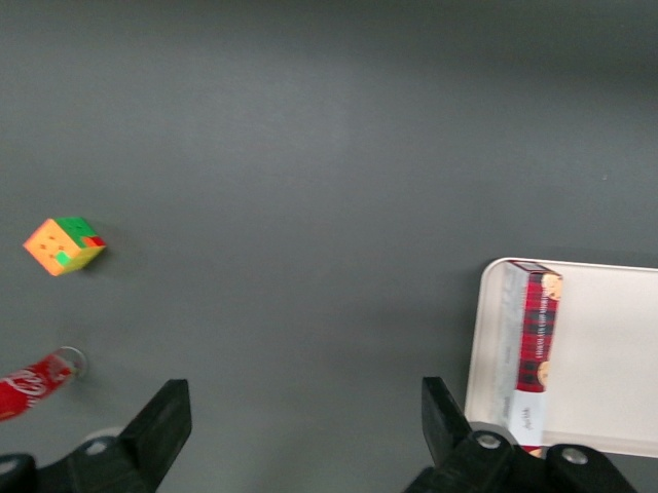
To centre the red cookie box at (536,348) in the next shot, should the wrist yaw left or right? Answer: Right
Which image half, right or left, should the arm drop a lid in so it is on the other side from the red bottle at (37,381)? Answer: Right
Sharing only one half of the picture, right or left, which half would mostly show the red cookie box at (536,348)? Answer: Right
